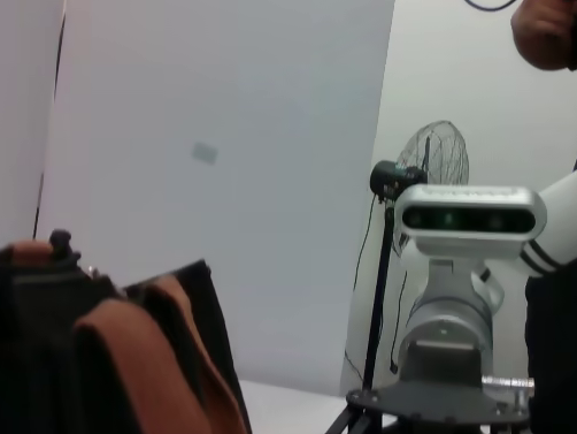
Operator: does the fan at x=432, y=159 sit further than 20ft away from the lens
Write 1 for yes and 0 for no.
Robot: 0
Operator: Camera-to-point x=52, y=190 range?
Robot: 2.9ft.
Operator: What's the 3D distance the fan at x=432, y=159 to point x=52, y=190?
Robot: 6.1ft.
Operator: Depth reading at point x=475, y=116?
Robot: 8.3ft.
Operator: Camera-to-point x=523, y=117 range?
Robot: 8.3ft.
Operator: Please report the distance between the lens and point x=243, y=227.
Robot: 2.8ft.
